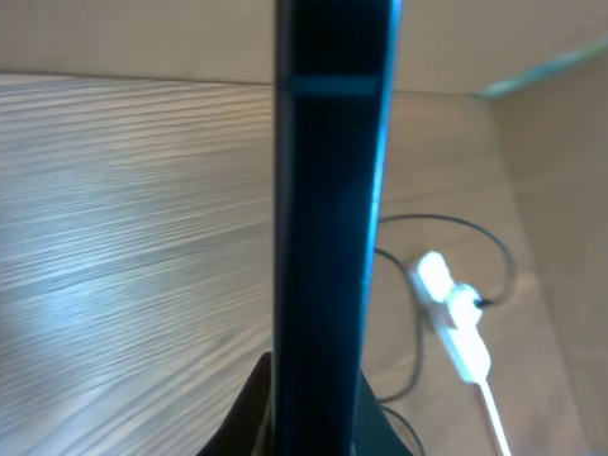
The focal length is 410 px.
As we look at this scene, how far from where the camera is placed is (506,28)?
0.54 m

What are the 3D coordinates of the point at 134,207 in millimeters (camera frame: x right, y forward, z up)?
(-148, 355, 18)

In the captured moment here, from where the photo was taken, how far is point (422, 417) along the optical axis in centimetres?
55.0

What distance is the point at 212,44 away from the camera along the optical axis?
0.37 metres

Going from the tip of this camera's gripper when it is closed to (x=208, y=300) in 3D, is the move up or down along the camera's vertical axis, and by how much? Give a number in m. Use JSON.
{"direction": "down", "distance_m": 0.034}

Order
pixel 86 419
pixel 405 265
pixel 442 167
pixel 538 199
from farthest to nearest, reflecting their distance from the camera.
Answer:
pixel 538 199, pixel 442 167, pixel 405 265, pixel 86 419

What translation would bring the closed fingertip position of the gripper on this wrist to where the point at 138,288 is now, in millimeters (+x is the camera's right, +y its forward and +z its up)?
(-136, 247, -17)

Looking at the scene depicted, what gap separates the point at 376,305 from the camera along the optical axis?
53.6 centimetres

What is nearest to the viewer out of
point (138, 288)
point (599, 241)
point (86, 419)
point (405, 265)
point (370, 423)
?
point (370, 423)

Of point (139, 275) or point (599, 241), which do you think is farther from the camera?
point (599, 241)

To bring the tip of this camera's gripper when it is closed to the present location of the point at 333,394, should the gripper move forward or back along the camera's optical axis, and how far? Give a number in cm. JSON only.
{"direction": "back", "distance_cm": 3.7}

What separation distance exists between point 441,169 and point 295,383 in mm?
712

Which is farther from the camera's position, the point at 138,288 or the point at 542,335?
the point at 542,335

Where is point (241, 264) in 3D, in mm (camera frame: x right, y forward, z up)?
(-64, 415, -37)

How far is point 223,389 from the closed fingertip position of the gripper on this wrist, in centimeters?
31.0

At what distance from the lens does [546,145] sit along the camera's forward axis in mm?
837

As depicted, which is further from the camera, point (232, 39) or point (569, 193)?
point (569, 193)

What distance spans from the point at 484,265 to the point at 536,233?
0.23 meters

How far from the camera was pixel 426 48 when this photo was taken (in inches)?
20.80

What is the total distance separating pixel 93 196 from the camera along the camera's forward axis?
333mm

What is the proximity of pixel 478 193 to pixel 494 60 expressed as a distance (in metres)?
0.24

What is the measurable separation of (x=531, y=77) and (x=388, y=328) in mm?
625

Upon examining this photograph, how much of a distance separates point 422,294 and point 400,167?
193mm

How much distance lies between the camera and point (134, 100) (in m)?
0.38

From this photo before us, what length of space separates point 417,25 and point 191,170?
0.968 ft

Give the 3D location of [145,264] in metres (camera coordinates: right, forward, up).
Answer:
(-0.137, 0.351, -0.031)

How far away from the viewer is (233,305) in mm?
399
